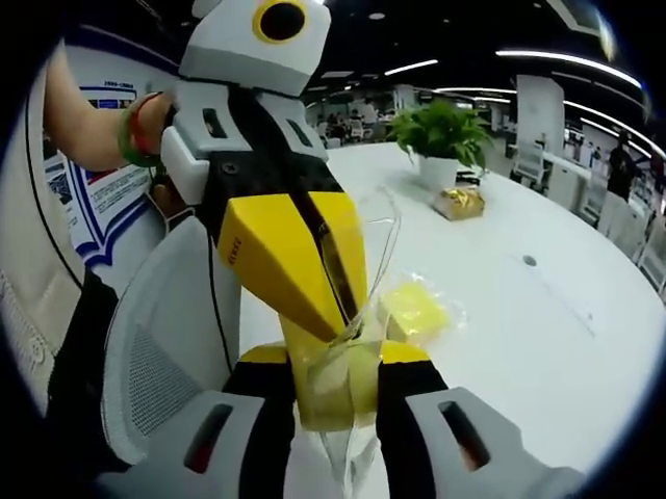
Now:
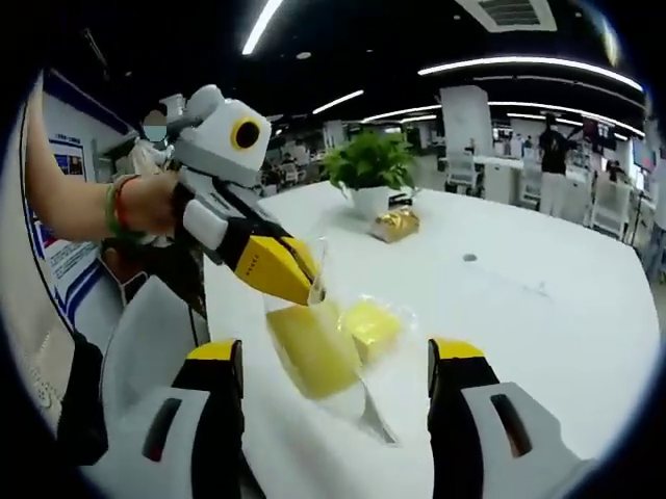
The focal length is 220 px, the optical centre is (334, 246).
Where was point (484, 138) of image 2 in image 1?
[555, 136]
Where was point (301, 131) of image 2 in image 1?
[371, 90]
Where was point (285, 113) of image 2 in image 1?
[355, 71]
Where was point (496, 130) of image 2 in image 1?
[568, 131]
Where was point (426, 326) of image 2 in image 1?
[473, 329]
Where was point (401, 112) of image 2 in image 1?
[475, 89]
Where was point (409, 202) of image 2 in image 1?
[477, 182]
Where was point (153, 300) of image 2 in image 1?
[187, 243]
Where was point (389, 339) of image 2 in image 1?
[431, 333]
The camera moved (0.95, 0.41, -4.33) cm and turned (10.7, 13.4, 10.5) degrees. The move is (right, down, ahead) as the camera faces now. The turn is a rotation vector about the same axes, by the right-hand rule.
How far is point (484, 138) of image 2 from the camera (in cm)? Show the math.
In image 1: (555, 136)
Lens distortion: too large to triangulate
Depth ≈ 385.5 cm
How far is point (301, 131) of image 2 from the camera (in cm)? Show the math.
In image 1: (371, 90)
Lens distortion: too large to triangulate
Depth ≈ 538.6 cm
